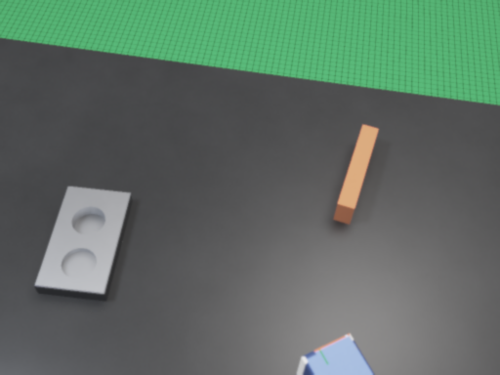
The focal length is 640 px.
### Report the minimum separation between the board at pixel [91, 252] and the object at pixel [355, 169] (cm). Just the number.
12

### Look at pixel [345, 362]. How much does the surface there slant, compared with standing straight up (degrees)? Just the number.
90

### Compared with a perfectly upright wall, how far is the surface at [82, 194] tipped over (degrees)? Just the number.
90

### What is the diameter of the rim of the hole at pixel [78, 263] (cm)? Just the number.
2

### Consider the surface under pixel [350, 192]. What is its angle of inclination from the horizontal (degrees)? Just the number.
0

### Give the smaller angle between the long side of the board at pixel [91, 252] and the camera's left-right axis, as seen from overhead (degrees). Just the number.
84

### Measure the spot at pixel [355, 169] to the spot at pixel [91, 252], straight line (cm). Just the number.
16

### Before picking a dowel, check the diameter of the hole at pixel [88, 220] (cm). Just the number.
2

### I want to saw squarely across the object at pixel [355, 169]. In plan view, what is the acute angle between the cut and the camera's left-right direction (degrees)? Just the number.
16

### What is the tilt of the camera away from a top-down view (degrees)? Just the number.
35

